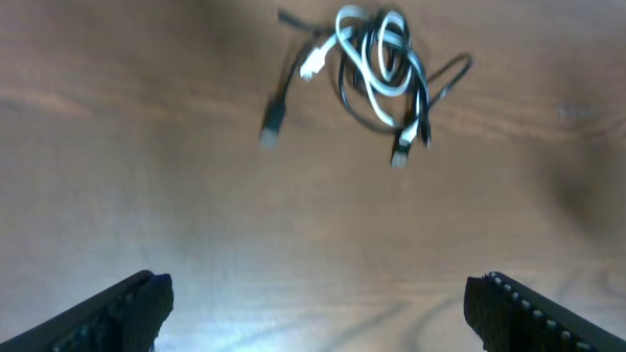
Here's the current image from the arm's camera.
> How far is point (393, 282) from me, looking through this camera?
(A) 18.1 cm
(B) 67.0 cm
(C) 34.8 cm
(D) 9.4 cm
C
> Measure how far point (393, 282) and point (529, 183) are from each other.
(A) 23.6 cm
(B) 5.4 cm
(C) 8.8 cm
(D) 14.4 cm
A
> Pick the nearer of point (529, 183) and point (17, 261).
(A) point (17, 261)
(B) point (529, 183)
A
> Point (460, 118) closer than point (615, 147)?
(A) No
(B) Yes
B
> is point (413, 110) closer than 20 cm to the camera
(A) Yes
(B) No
B
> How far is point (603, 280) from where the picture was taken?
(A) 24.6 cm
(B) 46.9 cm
B
